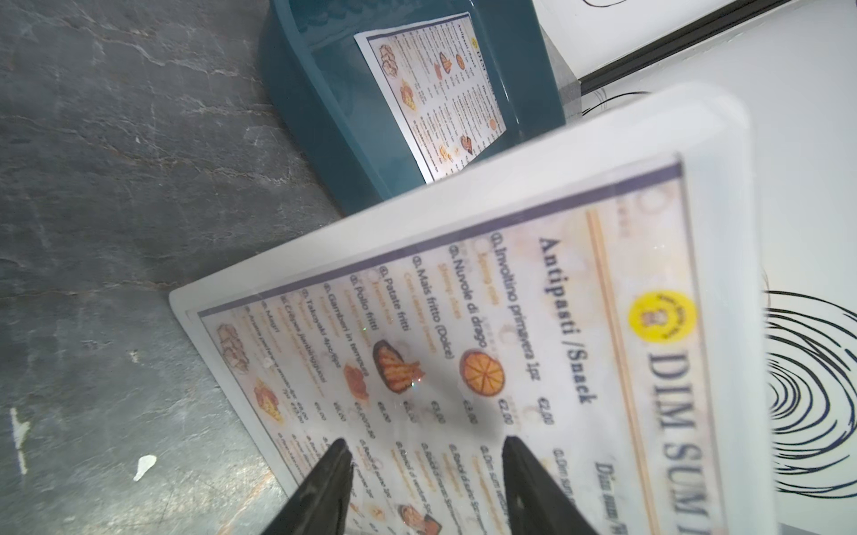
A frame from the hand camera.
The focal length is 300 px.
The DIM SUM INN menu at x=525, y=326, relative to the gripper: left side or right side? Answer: Right
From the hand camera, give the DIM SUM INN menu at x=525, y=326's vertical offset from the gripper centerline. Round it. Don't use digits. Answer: Four centimetres up
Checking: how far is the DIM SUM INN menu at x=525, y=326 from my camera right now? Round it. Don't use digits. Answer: Eight centimetres
